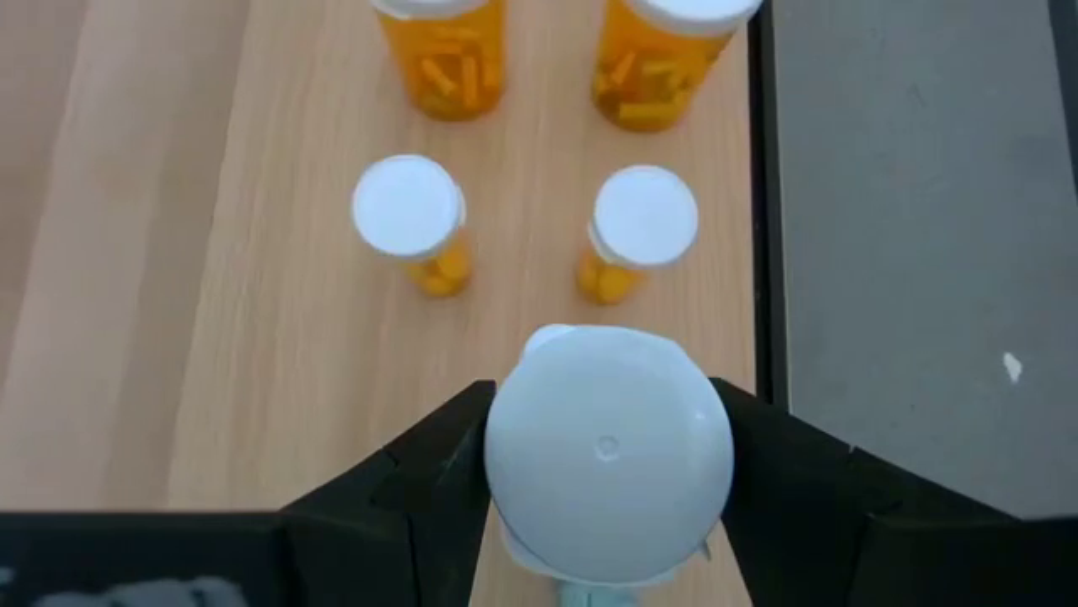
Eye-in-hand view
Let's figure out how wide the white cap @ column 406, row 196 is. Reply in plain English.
The white cap @ column 406, row 196 is approximately 0.027 meters in width.
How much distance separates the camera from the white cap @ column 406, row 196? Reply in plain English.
Looking through the camera, the white cap @ column 406, row 196 is about 0.134 meters away.
